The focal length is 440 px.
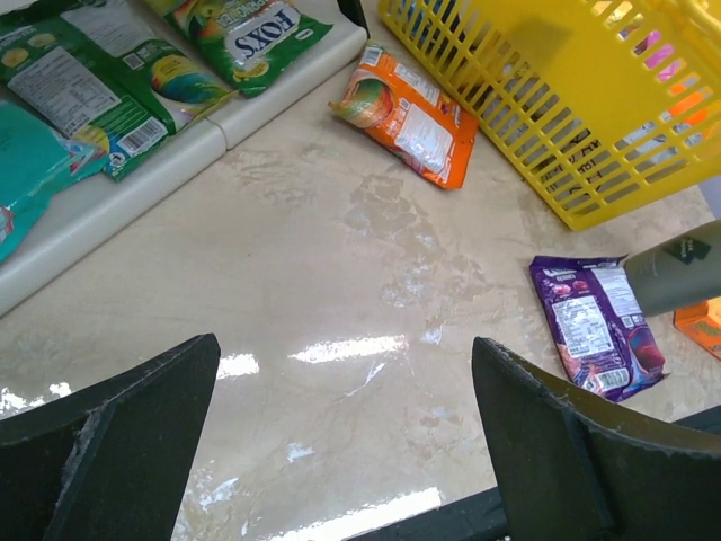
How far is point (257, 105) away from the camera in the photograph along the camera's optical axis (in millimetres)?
407

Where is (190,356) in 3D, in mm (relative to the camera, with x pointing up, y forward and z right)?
(-24, 125, -50)

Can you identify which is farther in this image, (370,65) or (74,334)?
(370,65)

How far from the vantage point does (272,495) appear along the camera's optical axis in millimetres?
318

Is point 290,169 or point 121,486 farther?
point 290,169

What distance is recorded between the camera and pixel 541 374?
0.11 meters

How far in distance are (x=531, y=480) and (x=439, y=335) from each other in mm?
325

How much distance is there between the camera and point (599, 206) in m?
0.48

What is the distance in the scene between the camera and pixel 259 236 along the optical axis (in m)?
0.39

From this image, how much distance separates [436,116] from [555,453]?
17.91 inches

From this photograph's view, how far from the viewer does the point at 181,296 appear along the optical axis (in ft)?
1.14

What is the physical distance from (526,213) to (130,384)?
49.8 cm

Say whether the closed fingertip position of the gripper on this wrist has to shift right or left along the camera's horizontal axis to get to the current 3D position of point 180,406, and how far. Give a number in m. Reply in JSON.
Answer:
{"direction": "left", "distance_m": 0.042}

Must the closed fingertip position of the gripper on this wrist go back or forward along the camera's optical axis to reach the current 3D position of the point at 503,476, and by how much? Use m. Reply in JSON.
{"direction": "back", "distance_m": 0.032}

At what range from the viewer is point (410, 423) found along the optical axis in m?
0.38

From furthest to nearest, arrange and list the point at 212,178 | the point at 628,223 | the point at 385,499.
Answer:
the point at 628,223, the point at 212,178, the point at 385,499

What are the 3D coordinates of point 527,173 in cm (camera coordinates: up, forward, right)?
(12.1, 52.6, 19.2)

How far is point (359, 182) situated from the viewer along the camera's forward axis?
451mm

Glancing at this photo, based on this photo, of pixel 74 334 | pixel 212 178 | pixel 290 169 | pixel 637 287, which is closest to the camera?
pixel 74 334

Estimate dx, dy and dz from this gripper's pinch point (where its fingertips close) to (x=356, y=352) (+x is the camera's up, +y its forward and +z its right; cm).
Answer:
(-4.3, 23.4, -0.2)

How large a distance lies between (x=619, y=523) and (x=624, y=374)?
0.45m

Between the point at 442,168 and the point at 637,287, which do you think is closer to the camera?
the point at 442,168

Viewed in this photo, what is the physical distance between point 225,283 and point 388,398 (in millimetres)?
168

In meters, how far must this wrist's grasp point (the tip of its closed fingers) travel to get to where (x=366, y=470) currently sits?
0.24

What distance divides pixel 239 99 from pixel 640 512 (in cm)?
42.2

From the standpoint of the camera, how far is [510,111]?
19.35 inches

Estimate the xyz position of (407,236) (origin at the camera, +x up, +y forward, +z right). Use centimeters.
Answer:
(3.9, 44.7, 4.0)
